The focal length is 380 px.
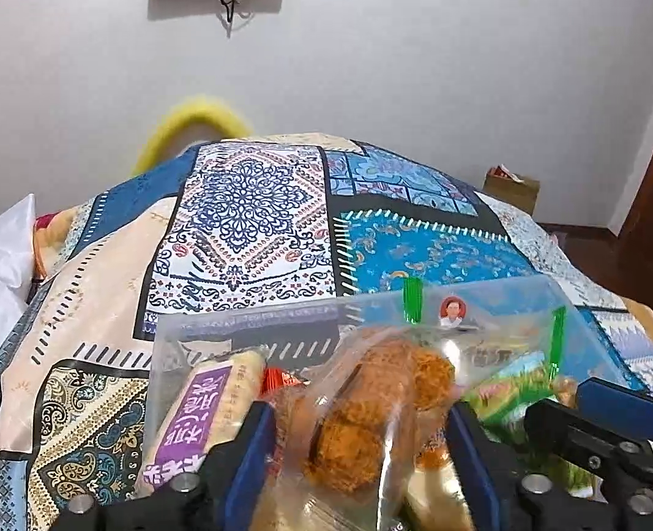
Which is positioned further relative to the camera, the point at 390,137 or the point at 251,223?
the point at 390,137

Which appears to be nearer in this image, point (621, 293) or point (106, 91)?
point (106, 91)

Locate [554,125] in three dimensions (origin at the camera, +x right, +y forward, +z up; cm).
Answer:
(94.0, 131.1, 63.2)

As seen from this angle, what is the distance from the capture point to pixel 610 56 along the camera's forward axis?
43.52 inches

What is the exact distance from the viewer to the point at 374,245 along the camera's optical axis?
0.354m

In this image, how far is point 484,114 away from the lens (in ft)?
4.138

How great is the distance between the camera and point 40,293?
352 millimetres

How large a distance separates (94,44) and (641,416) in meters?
1.388

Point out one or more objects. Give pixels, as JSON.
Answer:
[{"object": "bin", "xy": [251, 323]}]

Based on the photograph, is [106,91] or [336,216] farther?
[106,91]

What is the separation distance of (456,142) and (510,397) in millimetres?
1348

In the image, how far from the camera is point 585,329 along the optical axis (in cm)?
18.7

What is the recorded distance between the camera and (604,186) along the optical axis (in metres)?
1.544

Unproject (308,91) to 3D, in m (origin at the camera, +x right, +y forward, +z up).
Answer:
(-0.069, 1.131, 0.565)

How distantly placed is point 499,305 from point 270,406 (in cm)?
15.6

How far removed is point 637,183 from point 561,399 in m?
2.087

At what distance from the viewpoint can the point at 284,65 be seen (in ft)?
3.492

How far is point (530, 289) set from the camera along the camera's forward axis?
0.215 meters
